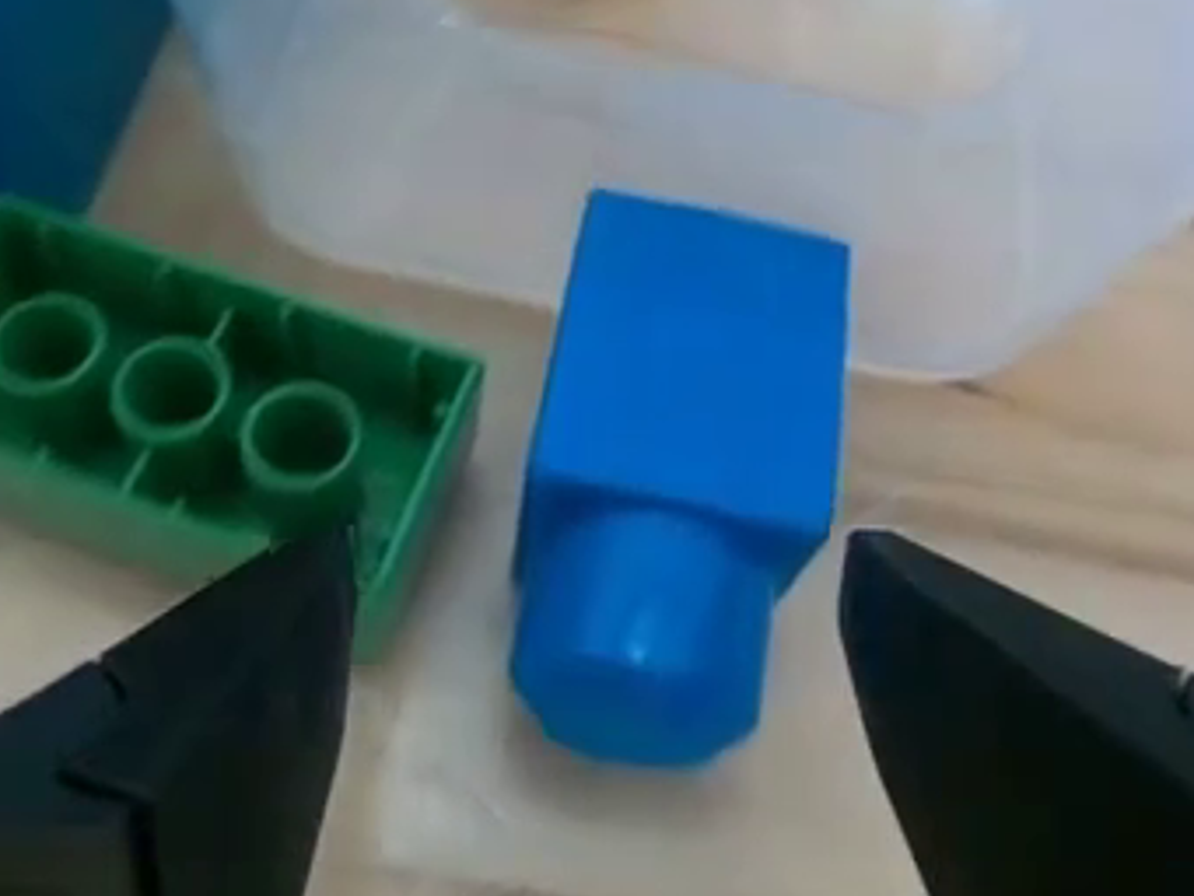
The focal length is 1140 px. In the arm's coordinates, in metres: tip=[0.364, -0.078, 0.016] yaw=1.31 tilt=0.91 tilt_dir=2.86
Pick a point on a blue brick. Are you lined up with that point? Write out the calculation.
Blue brick: pixel (670, 495)
Spot straight below the gripper: (602, 571)
Error right in the image ≈ 0.007 m
Error up in the image ≈ 0.008 m
Image right, in the arm's axes = (cos(yaw), sin(yaw)) = (cos(1.31), sin(1.31)) = (0.258, 0.966)
Image up, in the arm's axes = (-sin(yaw), cos(yaw)) = (-0.966, 0.258)
Move = error right * image right + error up * image up = 0.007 * (0.258, 0.966) + 0.008 * (-0.966, 0.258) = (-0.006, 0.009) m
New position = tip + move = (0.364, -0.078) + (-0.006, 0.009) = (0.358, -0.069) m
Length of the move = sqrt((-0.006)^2 + 0.009^2) = 0.011 m
Lined up (within 0.02 m)? 0.011 < 0.02, so yes
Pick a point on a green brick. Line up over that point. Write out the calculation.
Green brick: pixel (169, 411)
Spot straight below the gripper: (602, 571)
Error right in the image ≈ -0.048 m
Error up in the image ≈ 0.025 m
Image right, in the arm's axes = (cos(yaw), sin(yaw)) = (cos(1.31), sin(1.31)) = (0.258, 0.966)
Image up, in the arm's axes = (-sin(yaw), cos(yaw)) = (-0.966, 0.258)
Move = error right * image right + error up * image up = -0.048 * (0.258, 0.966) + 0.025 * (-0.966, 0.258) = (-0.037, -0.040) m
New position = tip + move = (0.364, -0.078) + (-0.037, -0.040) = (0.327, -0.118) m
Length of the move = sqrt((-0.037)^2 + (-0.040)^2) = 0.054 m
Lined up before moving (within 0.02 m)? 0.054 >= 0.02, so no
